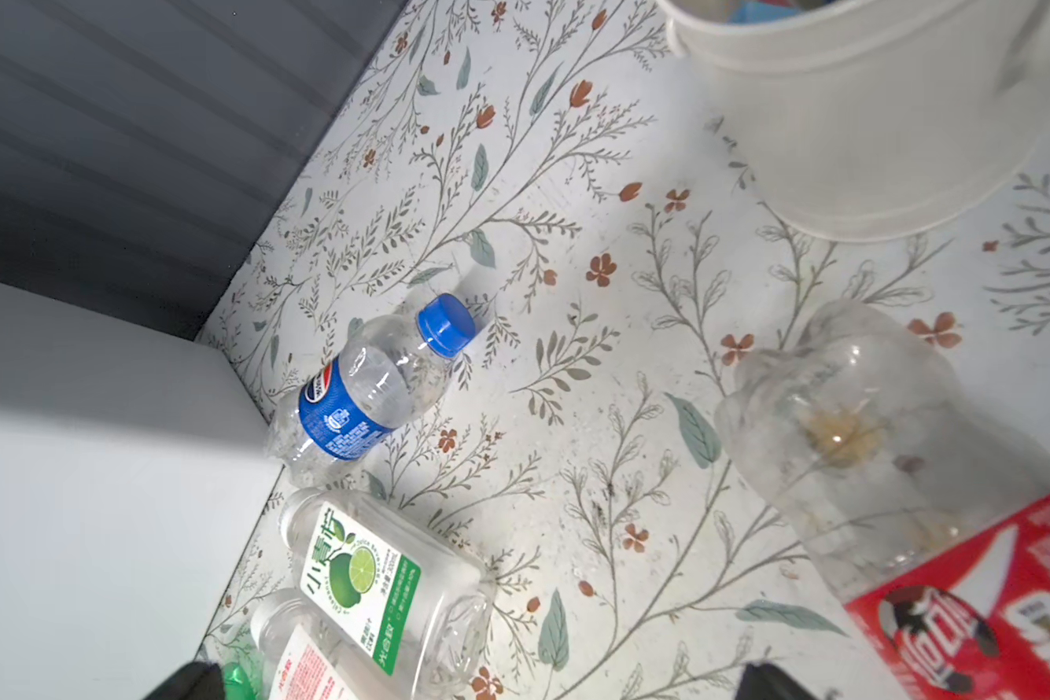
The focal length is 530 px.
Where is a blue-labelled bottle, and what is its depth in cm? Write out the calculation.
Position in the image: (385, 380)
Endpoints: (285, 461), (466, 307)
Size in the image = sqrt((466 - 285)^2 + (461 - 307)^2) = 238 px
Real size ≈ 14.5 cm
Depth = focal length * real size / size in the image = 530 * 14.5 / 238 = 32.3 cm
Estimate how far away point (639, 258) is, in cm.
25.7
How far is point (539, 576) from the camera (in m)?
0.262
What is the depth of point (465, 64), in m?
0.375
